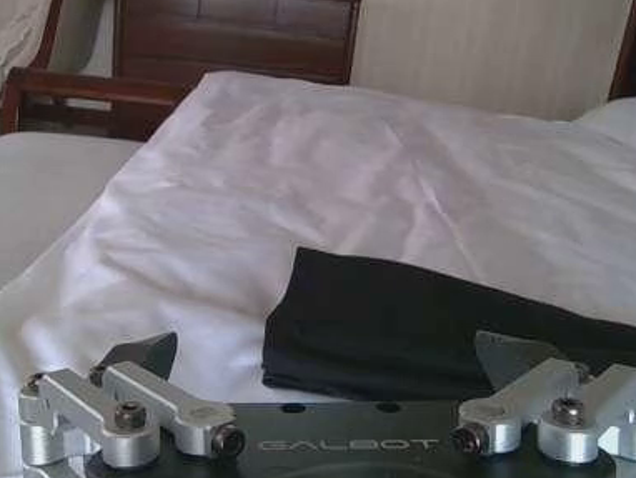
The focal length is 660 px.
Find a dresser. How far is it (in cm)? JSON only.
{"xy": [187, 24], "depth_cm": 311.5}
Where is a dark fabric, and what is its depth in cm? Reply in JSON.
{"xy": [368, 328], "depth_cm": 48.0}
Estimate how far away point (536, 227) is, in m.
0.809
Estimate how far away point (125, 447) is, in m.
0.134
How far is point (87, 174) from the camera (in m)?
1.377
